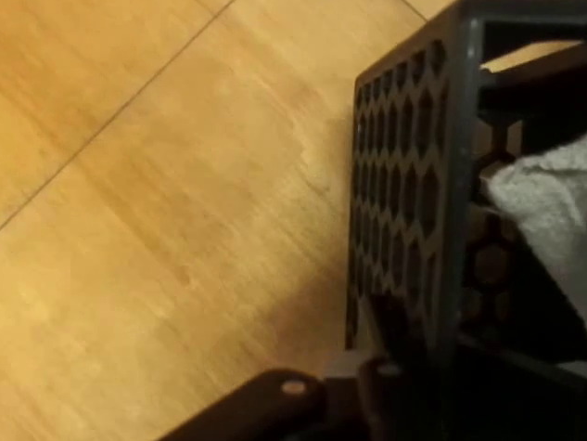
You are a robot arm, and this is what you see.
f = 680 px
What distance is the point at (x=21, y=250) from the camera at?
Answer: approximately 0.281m
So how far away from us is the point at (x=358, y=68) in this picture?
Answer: approximately 0.295m
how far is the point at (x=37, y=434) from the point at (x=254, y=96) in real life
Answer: approximately 0.165m
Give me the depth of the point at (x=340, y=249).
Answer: approximately 0.280m
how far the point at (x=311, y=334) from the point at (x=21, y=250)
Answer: approximately 0.125m
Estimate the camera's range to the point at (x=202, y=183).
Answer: approximately 0.286m
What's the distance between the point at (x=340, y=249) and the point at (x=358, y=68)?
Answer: approximately 0.079m
